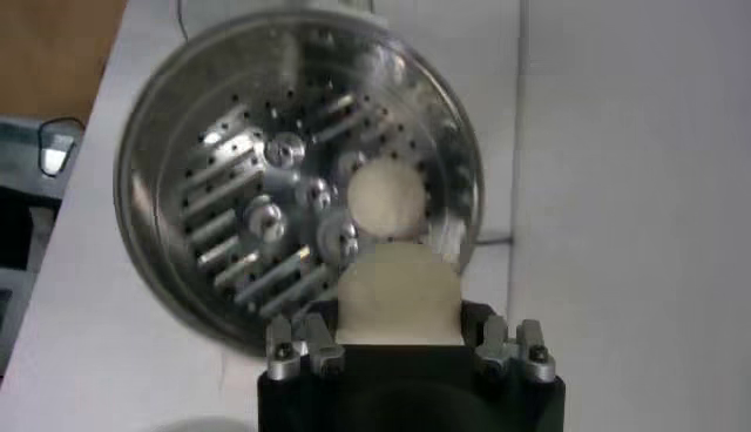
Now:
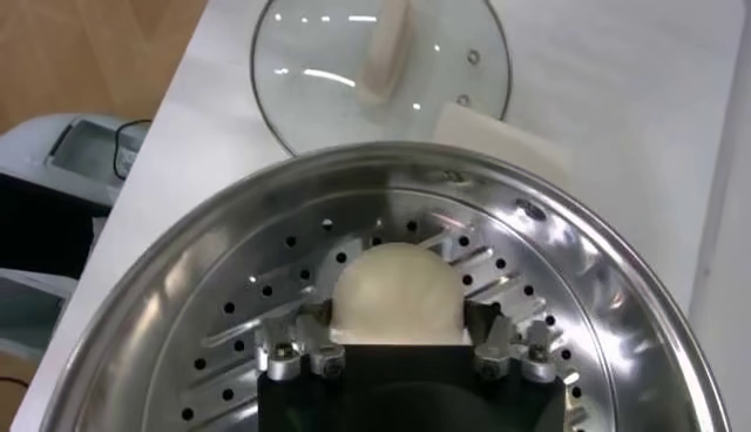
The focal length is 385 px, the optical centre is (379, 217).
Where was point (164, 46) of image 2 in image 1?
[69, 53]
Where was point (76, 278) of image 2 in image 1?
[22, 270]
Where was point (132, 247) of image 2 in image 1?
[104, 163]
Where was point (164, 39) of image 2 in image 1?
[68, 46]
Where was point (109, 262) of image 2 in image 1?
[87, 176]
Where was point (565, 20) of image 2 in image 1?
out of view
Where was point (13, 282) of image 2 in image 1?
out of view
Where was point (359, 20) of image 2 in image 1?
out of view
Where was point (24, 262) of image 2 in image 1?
out of view
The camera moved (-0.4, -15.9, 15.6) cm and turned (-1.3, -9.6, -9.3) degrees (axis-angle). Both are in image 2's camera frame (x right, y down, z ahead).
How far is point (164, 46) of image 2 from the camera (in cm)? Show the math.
In image 1: (69, 53)
Lens distortion: small
Without the rotation = (69, 53) rotated by (1.3, 9.6, 9.3) degrees = (188, 21)
Parallax in y = 21 − 46 = -25 px
Pixels from centre = 21 − 217 = -196 px
Depth = (focal length × move down − pixels from centre × move ahead) / parallax = (385 × (-15.9) − (-196) × 15.6) / (-25) = (-6121.5 − (-3057.6)) / (-25) = -3063.9 / (-25) = 122.6 cm
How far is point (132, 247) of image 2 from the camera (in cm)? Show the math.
In image 1: (104, 163)
Lens distortion: small
Without the rotation = (104, 163) rotated by (1.3, 9.6, 9.3) degrees = (202, 125)
Parallax in y = 125 − 247 = -122 px
Pixels from centre = 125 − 217 = -92 px
Depth = (focal length × move down − pixels from centre × move ahead) / parallax = (385 × (-15.9) − (-92) × 15.6) / (-122) = (-6121.5 − (-1435.2)) / (-122) = -4686.3 / (-122) = 38.4 cm
